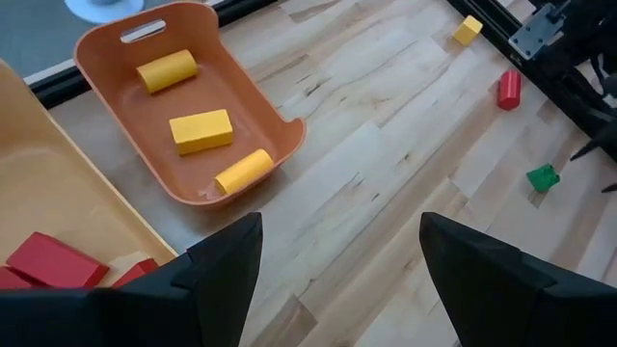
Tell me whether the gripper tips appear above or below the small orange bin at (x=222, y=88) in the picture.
below
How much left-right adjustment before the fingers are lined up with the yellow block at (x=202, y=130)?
12.6 cm to the left
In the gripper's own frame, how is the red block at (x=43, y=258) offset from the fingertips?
23.0 cm to the left, 9.5 cm down and 11.8 cm forward
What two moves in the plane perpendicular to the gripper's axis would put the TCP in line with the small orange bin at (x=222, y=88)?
12.0 cm to the left and 2.7 cm up
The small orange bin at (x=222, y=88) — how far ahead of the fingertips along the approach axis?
29.9 cm
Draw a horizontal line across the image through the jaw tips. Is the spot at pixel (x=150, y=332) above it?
no
